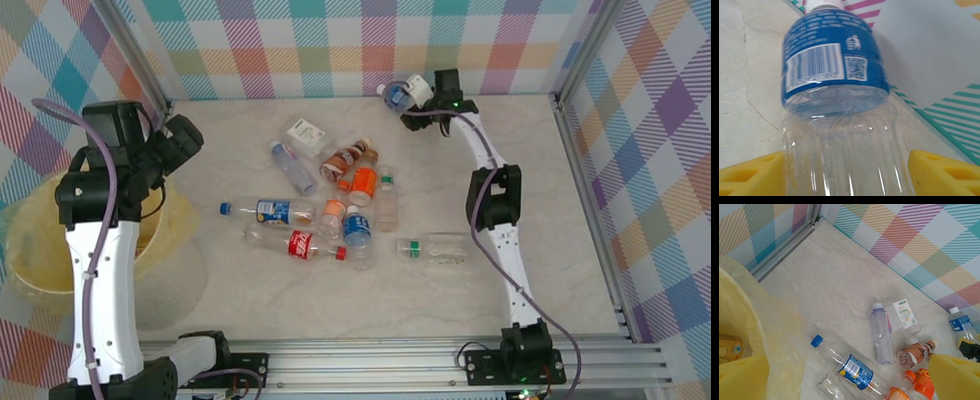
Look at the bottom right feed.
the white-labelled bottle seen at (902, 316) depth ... 50.4 centimeters.
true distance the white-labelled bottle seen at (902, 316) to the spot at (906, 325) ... 3.0 centimeters.
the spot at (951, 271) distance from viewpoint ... 54.2 centimeters.
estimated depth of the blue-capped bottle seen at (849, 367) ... 38.2 centimeters.
